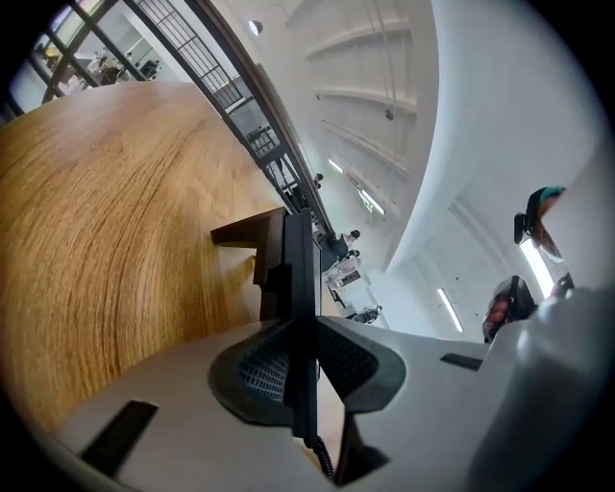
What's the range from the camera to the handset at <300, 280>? ~101 mm
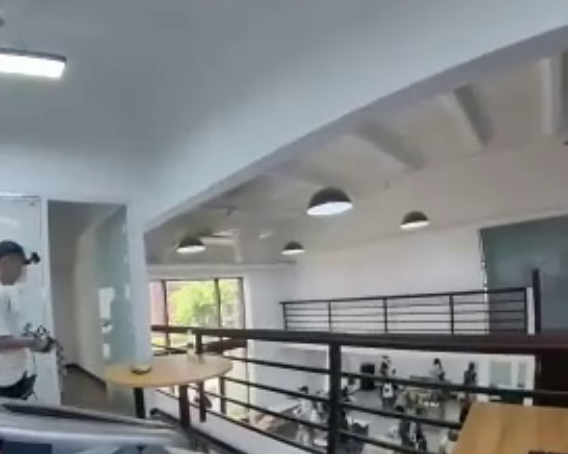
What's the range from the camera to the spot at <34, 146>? ~2339 mm
